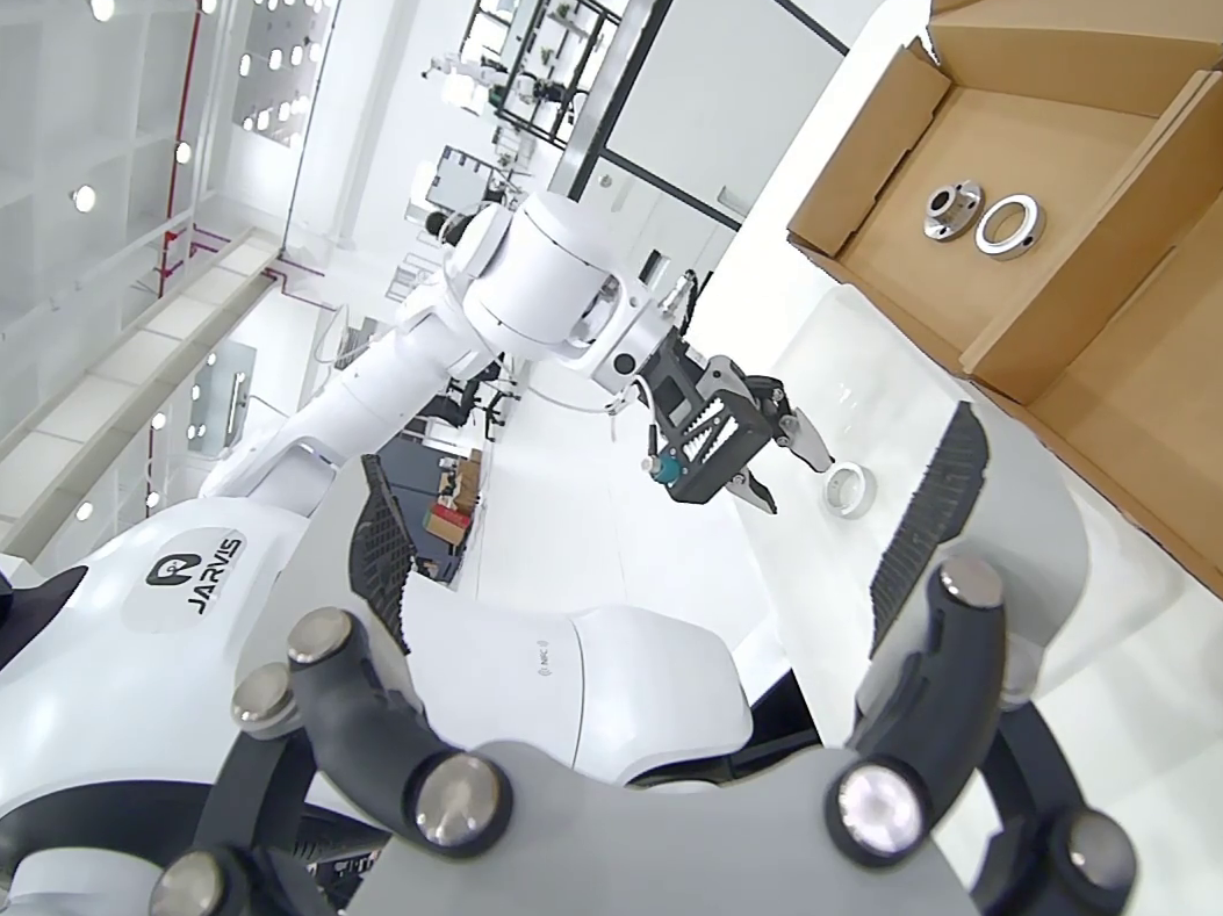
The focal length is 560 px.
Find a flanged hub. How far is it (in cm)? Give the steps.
Position in the image: (951, 209)
Endpoints: (949, 239), (958, 183)
Apparent size = √((958 - 949)² + (239 - 183)²) = 57 px
True size ≈ 4.9 cm
Distance from the camera = focal length · true size / apparent size = 560 · 4.9 / 57 = 48.1 cm
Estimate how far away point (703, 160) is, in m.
1.029
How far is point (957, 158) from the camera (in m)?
0.507
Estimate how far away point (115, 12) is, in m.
3.647
